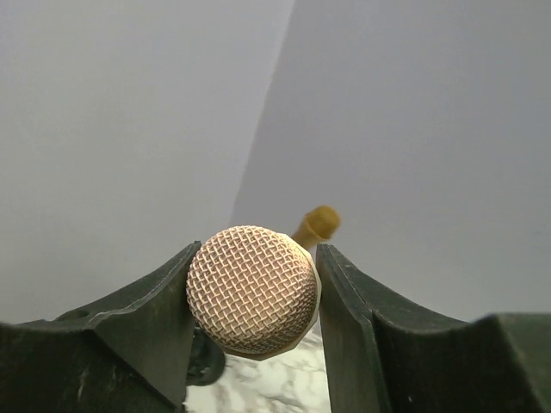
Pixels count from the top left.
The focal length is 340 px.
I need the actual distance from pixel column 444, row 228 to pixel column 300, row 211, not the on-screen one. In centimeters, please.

~29.9 cm

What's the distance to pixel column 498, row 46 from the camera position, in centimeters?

~51.5 cm

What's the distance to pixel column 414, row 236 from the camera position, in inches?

~27.3 in

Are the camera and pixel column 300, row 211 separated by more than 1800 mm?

Nope

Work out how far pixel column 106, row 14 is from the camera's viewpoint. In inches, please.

~13.6 in

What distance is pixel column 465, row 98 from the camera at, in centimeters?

~56.0 cm

